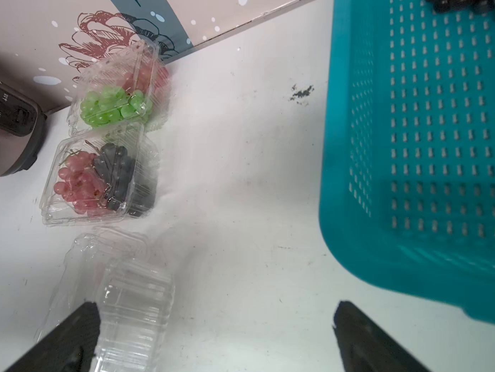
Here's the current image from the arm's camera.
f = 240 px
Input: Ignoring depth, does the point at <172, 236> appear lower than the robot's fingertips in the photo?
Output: No.
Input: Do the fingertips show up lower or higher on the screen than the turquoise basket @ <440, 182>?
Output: Lower.
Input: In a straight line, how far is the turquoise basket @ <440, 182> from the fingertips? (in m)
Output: ~0.221 m.
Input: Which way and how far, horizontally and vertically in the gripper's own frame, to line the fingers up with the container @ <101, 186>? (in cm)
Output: Left by 16.5 cm, down by 7.3 cm.
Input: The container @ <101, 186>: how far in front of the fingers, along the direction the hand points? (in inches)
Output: ~9.2 in.
